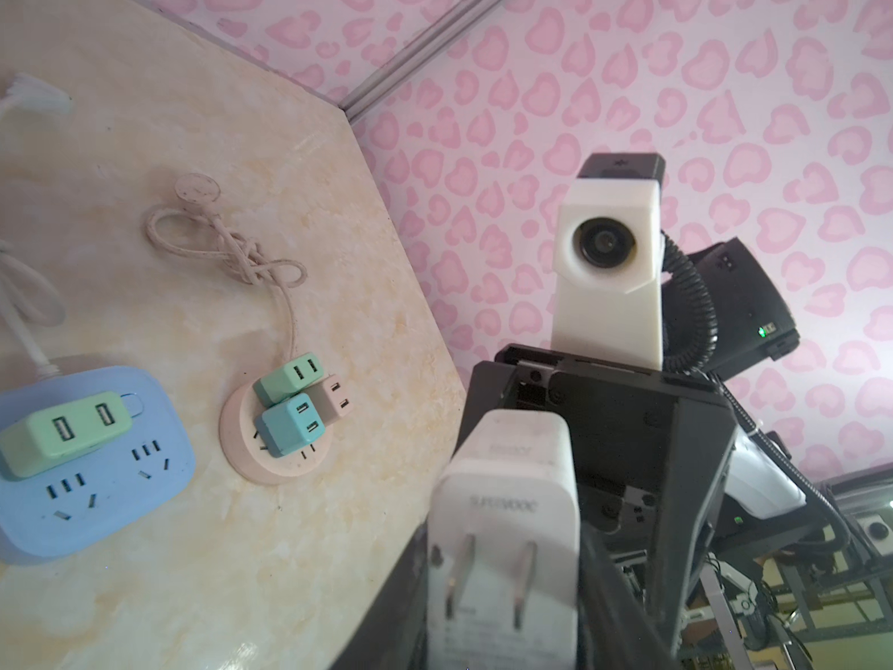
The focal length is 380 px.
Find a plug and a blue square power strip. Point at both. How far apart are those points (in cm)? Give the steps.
Plug: at (61, 431), depth ≈ 20.5 cm
Blue square power strip: at (57, 514), depth ≈ 22.2 cm
Offset across the image ≈ 5.4 cm
Depth offset = 22.2 − 20.5 = 1.7 cm
Distance = √(offset across the image² + depth offset²) = √(5.4² + 1.7²) = 5.7 cm
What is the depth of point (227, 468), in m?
0.339
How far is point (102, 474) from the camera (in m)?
0.245
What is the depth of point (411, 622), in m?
0.067
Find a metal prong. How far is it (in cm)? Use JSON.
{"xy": [460, 571], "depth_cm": 7.9}
